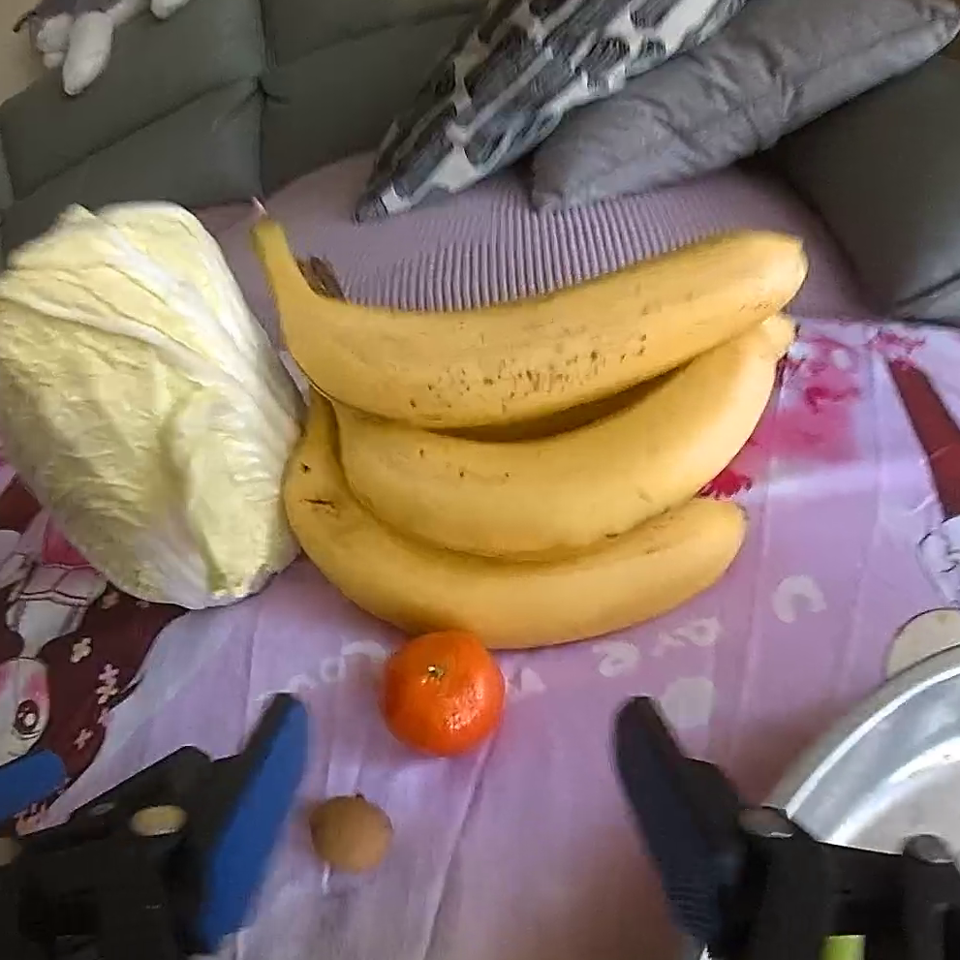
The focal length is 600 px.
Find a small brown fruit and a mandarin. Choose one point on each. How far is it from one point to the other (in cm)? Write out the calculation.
Small brown fruit: pixel (350, 833), depth ≈ 16.2 cm
Mandarin: pixel (445, 693), depth ≈ 17.5 cm
Difference across the image ≈ 5.1 cm
Depth difference = 17.5 − 16.2 = 1.3 cm
Distance = √(difference across the image² + depth difference²) = √(5.1² + 1.3²) = 5.3 cm
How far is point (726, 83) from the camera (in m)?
0.307
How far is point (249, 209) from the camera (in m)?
0.841
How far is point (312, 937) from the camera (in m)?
0.158
